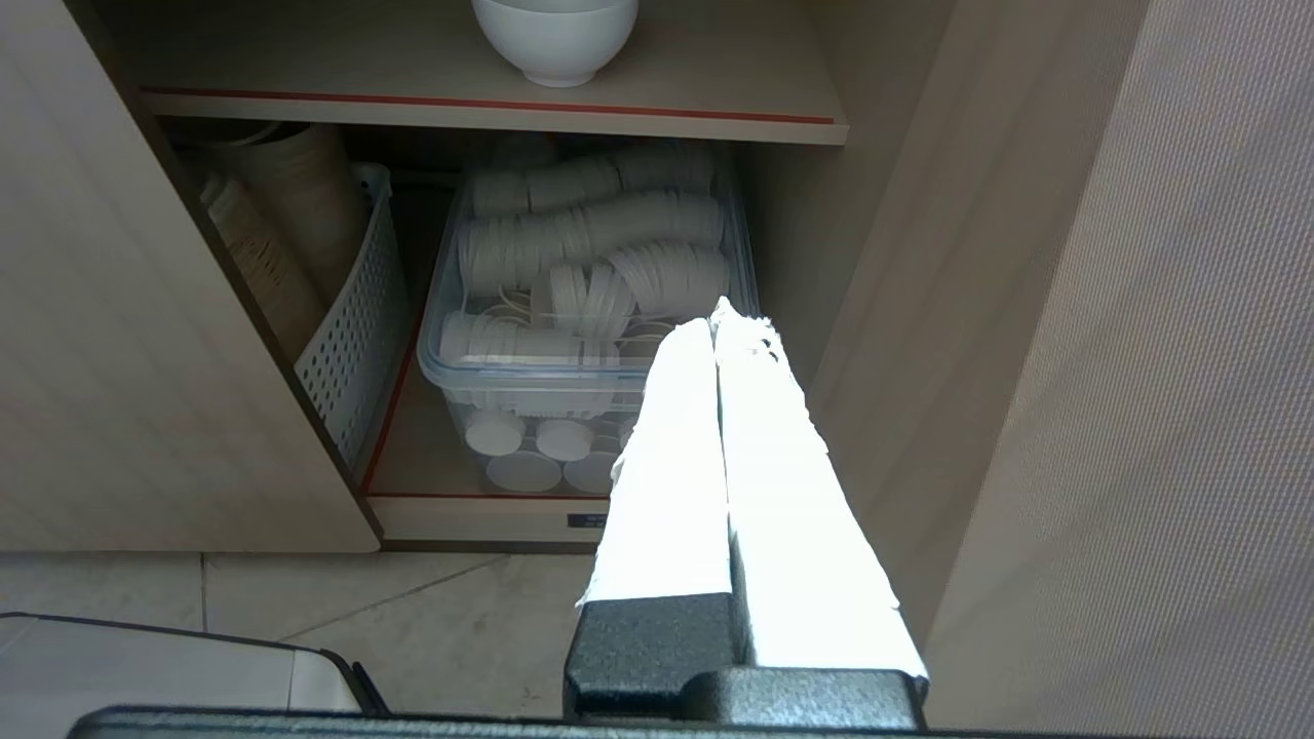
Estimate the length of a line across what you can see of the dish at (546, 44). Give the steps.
Physical span ≈ 9.1 cm
Edges: (490, 44), (624, 44)
Span in pixels = 624 - 490 = 134 px
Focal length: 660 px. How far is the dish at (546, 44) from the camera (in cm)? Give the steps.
Depth = focal length * physical span / span in pixels = 660 * 9.1 / 134 = 44.8 cm
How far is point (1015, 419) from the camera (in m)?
0.279
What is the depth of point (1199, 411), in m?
0.195
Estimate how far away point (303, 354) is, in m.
0.577
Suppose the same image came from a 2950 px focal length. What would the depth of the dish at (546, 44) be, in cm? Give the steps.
Depth = focal length * physical span / span in pixels = 2950 * 9.1 / 134 = 200.3 cm
